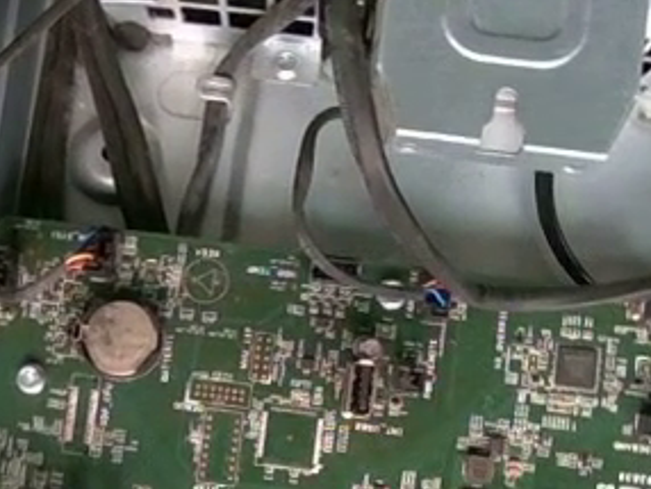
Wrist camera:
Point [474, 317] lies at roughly 0.247m from the camera.
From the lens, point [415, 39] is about 0.173m away.
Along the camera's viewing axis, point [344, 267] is 0.243m out.
